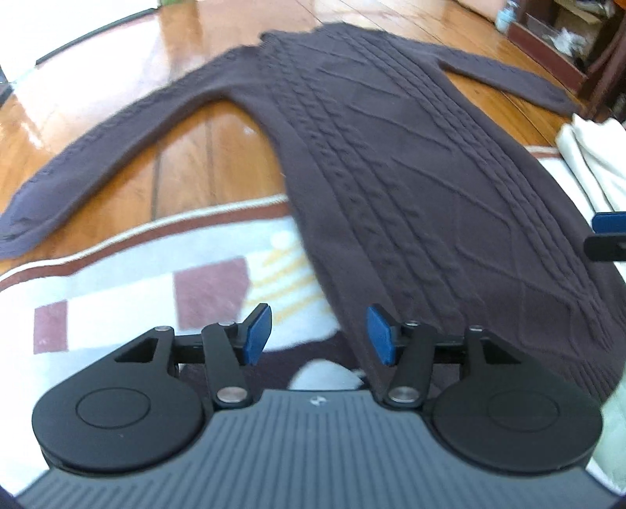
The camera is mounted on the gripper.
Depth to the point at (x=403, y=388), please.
approx. 6.6 centimeters
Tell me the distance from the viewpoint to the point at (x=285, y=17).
approx. 59.2 centimeters
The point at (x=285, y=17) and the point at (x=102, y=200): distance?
approx. 67.1 centimeters
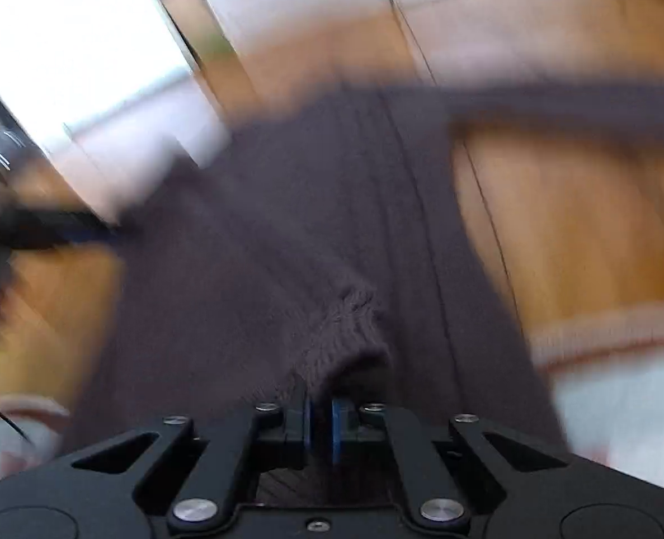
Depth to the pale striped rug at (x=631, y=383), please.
approx. 18.2 centimeters
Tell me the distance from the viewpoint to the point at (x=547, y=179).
approx. 30.9 centimeters
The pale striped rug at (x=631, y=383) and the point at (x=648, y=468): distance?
approx. 5.0 centimeters
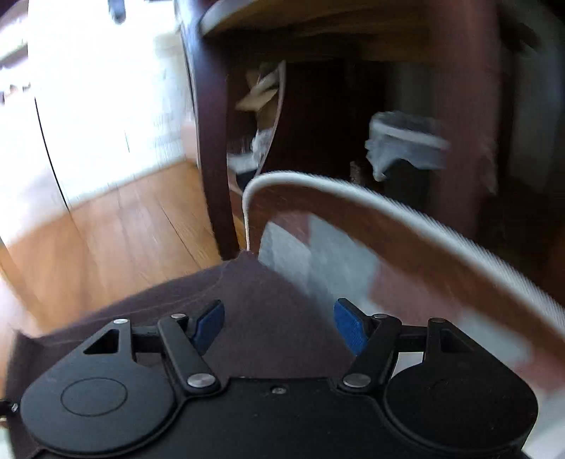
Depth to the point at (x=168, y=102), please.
approx. 103.3 centimeters
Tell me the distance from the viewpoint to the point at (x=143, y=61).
approx. 86.4 centimeters
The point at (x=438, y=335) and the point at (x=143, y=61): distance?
approx. 133.1 centimeters
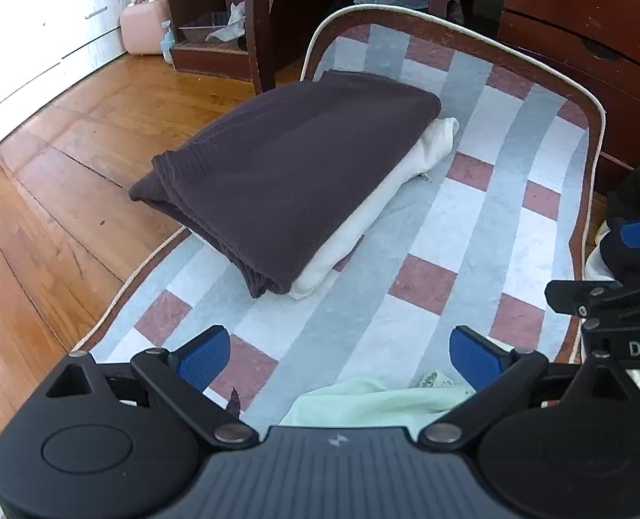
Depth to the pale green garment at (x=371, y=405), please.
approx. 33.2 centimeters
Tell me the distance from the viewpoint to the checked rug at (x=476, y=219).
approx. 50.9 centimeters
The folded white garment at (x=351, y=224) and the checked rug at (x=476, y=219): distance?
approx. 21.9 centimeters
